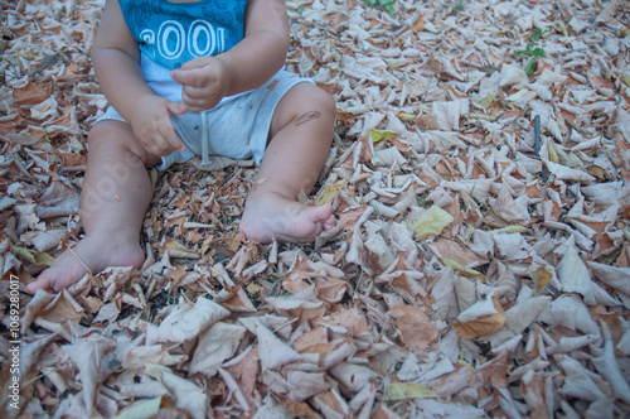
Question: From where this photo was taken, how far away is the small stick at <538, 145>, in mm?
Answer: 543 mm.

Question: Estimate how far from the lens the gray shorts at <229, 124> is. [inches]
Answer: 20.4 in.

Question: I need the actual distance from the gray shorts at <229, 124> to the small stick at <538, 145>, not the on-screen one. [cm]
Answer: 31.9 cm.

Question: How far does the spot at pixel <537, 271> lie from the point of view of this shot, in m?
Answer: 0.410 m.

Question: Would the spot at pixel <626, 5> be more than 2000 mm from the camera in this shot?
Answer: Nope.

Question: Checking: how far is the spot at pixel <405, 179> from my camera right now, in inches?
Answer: 19.7 in.

